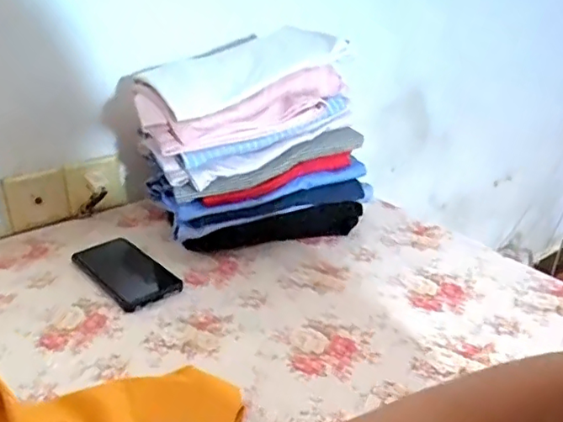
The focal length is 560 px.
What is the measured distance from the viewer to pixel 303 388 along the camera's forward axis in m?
0.526

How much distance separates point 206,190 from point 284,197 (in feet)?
0.360

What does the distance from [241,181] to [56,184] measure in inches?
11.52

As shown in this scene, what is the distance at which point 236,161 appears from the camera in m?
0.708

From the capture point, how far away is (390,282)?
0.698 metres

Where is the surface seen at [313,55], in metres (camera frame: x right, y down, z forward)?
(0.041, -0.198, 0.710)

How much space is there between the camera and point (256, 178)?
28.85 inches

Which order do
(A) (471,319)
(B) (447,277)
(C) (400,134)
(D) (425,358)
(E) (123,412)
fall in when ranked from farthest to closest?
(C) (400,134) → (B) (447,277) → (A) (471,319) → (D) (425,358) → (E) (123,412)

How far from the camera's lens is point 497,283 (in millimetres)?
700

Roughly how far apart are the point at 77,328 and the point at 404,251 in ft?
1.413

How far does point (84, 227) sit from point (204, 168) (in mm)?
246

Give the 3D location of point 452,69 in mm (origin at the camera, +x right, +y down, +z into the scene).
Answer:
(305, -253, 993)

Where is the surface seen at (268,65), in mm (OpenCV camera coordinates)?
(-16, -189, 723)

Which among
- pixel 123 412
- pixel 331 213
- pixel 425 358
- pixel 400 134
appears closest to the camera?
pixel 123 412

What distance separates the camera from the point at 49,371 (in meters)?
0.544

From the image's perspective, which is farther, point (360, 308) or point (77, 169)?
point (77, 169)

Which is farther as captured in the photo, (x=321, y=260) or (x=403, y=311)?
(x=321, y=260)

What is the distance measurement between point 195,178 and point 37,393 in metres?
0.301

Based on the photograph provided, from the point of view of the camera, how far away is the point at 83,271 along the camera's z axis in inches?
27.79

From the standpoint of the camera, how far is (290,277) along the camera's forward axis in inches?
27.61

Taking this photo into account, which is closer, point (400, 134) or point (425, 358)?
point (425, 358)

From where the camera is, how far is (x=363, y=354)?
1.877ft

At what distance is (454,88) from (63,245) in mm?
772
